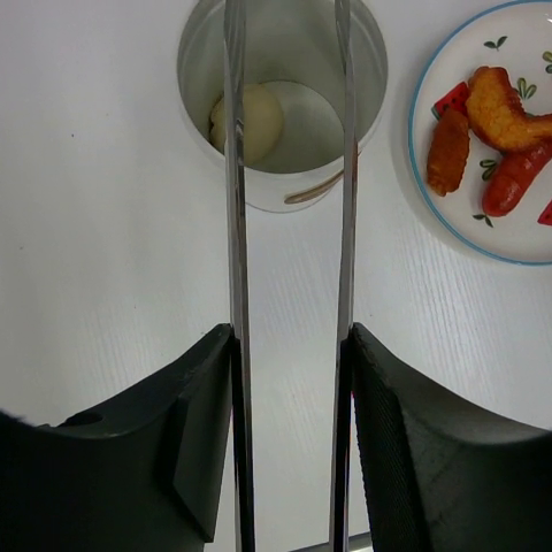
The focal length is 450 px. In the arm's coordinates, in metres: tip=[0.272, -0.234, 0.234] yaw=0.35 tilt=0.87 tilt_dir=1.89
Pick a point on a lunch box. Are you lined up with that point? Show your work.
Lunch box: at (369, 69)
Going straight down, the gripper lands at: (281, 301)
Offset right in the image: about 0.043 m
Offset up in the image: about 0.124 m
Image right, in the arm's axes = (cos(yaw), sin(yaw)) = (cos(0.35), sin(0.35)) = (0.939, 0.343)
Image up, in the arm's axes = (-sin(yaw), cos(yaw)) = (-0.343, 0.939)
Move = offset right * image right + offset up * image up = 0.043 * (0.939, 0.343) + 0.124 * (-0.343, 0.939) = (-0.002, 0.131) m
Target = tip + move = (0.272, -0.234) + (-0.002, 0.131) = (0.270, -0.103) m
Length of the move = sqrt((-0.002)^2 + 0.131^2) = 0.131 m
Lined up (within 0.02 m)? 0.131 >= 0.02, so no
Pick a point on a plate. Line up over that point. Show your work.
Plate: at (455, 222)
Going straight down, the gripper lands at: (281, 301)
Offset right in the image: about 0.139 m
Offset up in the image: about 0.062 m
Image right, in the arm's axes = (cos(yaw), sin(yaw)) = (cos(0.35), sin(0.35)) = (0.939, 0.343)
Image up, in the arm's axes = (-sin(yaw), cos(yaw)) = (-0.343, 0.939)
Move = offset right * image right + offset up * image up = 0.139 * (0.939, 0.343) + 0.062 * (-0.343, 0.939) = (0.109, 0.106) m
Target = tip + move = (0.272, -0.234) + (0.109, 0.106) = (0.381, -0.128) m
Length of the move = sqrt(0.109^2 + 0.106^2) = 0.152 m
Lined up before the move (within 0.02 m)? 0.152 >= 0.02, so no
